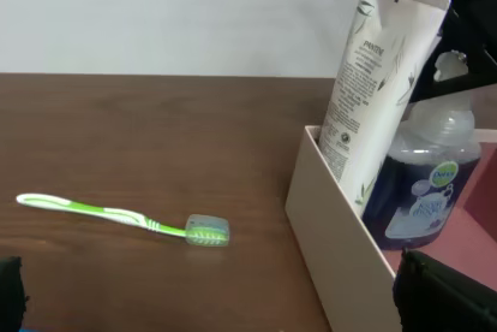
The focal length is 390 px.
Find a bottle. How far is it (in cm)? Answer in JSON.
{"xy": [432, 158], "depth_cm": 28.3}
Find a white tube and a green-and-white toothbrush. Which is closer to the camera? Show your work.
White tube: pixel (400, 10), depth ≈ 23.6 cm
Green-and-white toothbrush: pixel (205, 232), depth ≈ 31.9 cm
Compare the depths: 23.6 < 31.9
Answer: white tube
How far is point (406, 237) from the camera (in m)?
0.323
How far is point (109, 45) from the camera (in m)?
0.580
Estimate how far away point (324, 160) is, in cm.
28.0
